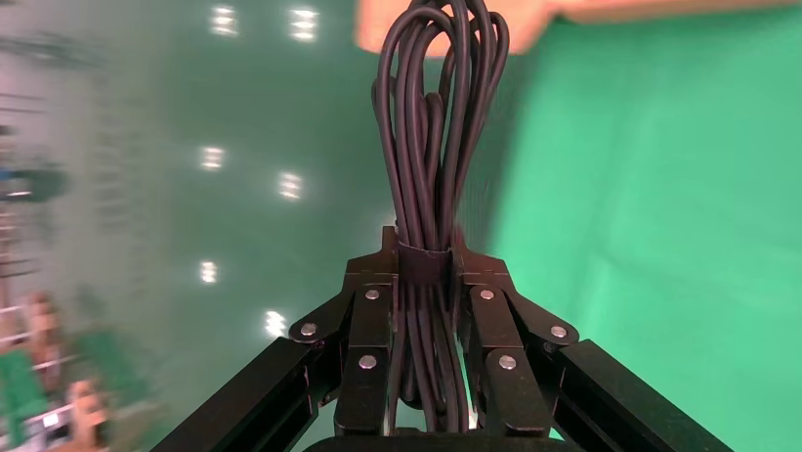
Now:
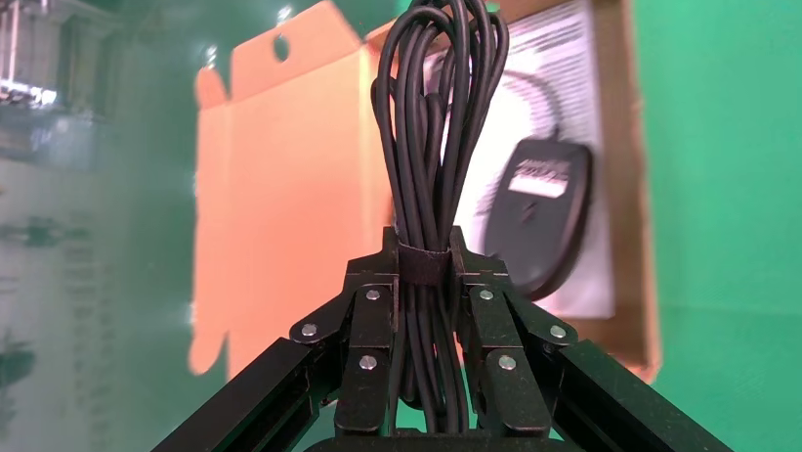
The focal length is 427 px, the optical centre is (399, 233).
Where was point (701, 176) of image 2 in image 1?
out of view
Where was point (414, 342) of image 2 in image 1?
moved
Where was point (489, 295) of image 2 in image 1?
on the gripper
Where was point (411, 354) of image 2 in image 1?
moved
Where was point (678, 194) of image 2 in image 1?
out of view
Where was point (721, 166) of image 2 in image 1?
out of view
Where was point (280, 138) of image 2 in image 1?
out of view
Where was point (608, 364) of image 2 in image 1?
on the gripper
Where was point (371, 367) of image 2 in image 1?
on the gripper
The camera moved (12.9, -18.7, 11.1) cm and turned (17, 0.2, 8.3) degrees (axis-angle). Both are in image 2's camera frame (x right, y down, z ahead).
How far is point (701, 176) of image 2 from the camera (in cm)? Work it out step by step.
Same point in image 1: out of view, so can't triangulate
Estimated depth: about 22.8 cm
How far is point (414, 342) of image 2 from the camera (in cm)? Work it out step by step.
Same point in image 1: it moved, so can't triangulate
Estimated depth: about 14.9 cm
